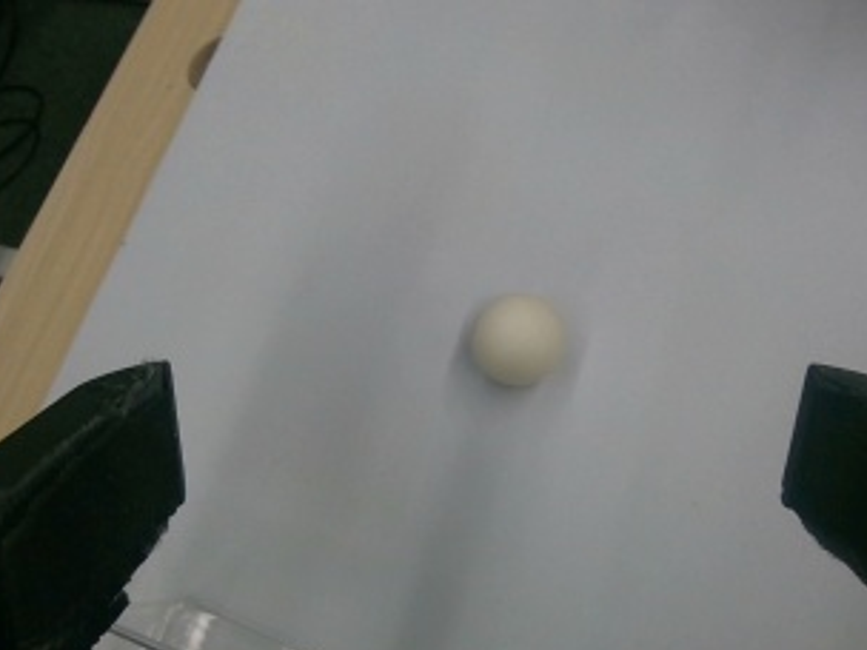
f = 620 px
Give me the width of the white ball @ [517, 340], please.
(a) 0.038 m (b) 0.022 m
(a)
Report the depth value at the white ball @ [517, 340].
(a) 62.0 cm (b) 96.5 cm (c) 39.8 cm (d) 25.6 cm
(d)
